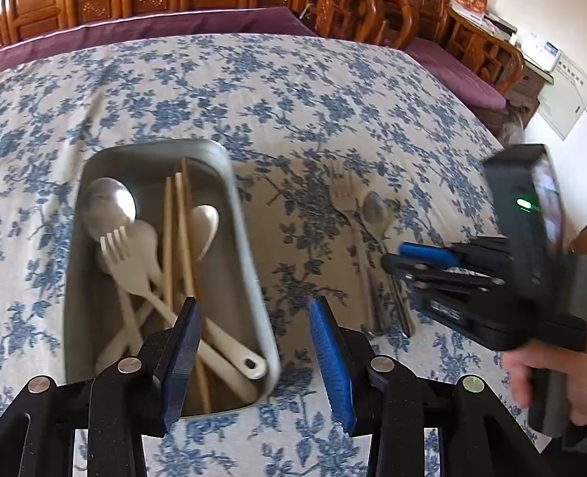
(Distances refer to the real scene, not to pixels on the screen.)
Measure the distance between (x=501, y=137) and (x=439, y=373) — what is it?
171.1cm

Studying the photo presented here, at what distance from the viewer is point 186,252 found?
221mm

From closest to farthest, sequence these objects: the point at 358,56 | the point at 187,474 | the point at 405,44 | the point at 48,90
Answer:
the point at 187,474 < the point at 48,90 < the point at 358,56 < the point at 405,44

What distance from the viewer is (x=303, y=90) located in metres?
0.43

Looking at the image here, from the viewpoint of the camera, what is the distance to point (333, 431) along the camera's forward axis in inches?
7.55

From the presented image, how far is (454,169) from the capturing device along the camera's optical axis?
15.88 inches

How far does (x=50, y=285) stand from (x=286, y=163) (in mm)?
257

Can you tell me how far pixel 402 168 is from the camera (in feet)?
1.22

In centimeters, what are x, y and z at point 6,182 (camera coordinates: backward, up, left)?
(-23.4, 5.9, 31.2)

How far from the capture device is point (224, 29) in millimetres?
786

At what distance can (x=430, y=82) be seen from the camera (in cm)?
58.9

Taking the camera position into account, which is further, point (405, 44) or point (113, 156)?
point (405, 44)

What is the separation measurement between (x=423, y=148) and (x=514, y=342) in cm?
33.8

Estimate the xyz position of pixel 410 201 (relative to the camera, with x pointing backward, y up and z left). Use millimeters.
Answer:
(-340, 40, -134)

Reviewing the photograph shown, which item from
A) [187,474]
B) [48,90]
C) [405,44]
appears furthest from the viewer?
[405,44]

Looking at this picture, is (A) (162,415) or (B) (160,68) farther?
(B) (160,68)

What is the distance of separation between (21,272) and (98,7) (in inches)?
44.52

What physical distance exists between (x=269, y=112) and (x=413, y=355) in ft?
1.05

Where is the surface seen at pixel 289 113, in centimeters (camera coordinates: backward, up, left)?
(-38.5, 16.1, 0.2)

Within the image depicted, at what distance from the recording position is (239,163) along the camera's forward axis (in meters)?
0.32

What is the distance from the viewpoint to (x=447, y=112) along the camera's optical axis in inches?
20.28

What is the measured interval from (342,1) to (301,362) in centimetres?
96.7

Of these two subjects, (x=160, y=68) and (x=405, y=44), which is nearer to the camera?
(x=160, y=68)
